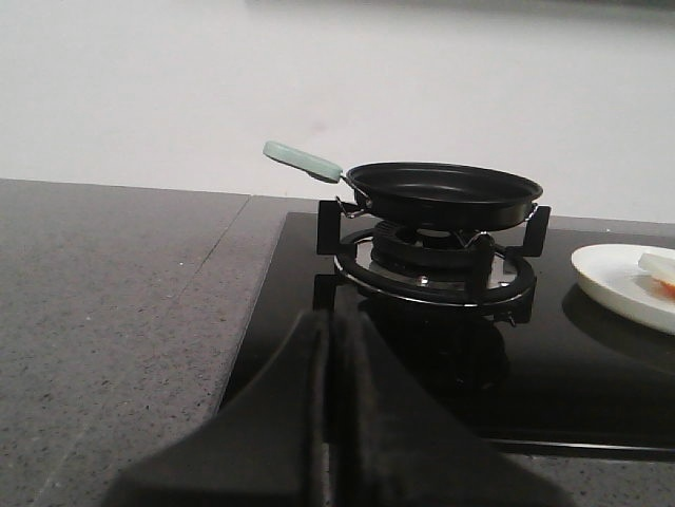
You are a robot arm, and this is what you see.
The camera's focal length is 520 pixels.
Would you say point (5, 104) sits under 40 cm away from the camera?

No

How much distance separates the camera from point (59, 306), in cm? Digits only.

37.3

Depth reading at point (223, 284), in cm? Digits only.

43.0

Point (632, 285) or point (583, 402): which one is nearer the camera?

point (583, 402)

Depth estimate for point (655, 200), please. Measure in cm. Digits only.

75.6

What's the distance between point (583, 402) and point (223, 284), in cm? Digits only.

27.6

